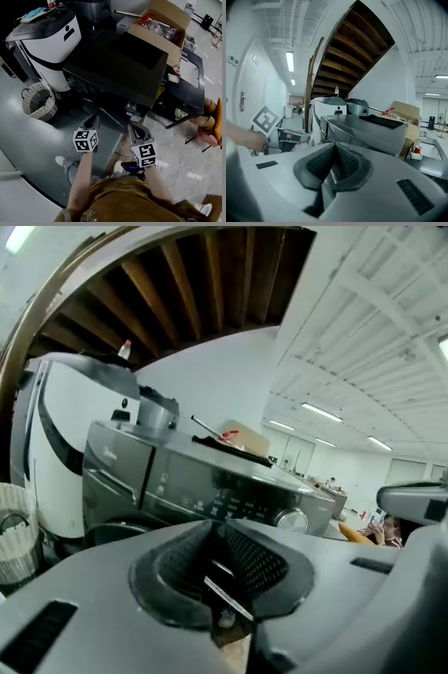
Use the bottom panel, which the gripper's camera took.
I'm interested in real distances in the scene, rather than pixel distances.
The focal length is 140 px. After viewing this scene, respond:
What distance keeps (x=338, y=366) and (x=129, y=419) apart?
9.627 feet

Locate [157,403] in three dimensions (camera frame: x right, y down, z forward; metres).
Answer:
(-0.562, -0.391, 1.106)

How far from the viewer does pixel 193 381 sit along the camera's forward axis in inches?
62.82

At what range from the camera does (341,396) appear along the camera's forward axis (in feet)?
8.521

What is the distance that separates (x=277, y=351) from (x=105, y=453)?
243.9 cm

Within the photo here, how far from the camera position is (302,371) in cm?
240.9

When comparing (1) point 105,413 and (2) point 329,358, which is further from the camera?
(2) point 329,358

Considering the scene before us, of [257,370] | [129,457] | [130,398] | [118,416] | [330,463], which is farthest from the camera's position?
[330,463]

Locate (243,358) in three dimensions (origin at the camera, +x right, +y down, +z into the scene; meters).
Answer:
(0.246, -1.119, 1.571)

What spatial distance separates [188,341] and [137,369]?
0.741m

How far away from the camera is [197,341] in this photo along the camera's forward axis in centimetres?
149.4

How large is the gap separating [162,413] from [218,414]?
0.711 metres

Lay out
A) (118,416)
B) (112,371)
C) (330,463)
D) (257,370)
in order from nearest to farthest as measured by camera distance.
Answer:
(112,371), (118,416), (257,370), (330,463)

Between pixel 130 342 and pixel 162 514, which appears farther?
pixel 130 342

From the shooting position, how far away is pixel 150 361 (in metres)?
1.522

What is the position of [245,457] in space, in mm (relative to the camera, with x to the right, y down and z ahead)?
(83, 31, 550)

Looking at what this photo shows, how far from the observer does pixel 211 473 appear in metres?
0.245

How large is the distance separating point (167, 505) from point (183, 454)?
103 millimetres

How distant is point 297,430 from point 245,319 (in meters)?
5.447

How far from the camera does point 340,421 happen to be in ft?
11.539

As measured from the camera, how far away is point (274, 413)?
16.866ft

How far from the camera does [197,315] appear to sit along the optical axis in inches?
45.92

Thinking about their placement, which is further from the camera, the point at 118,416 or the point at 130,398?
the point at 130,398
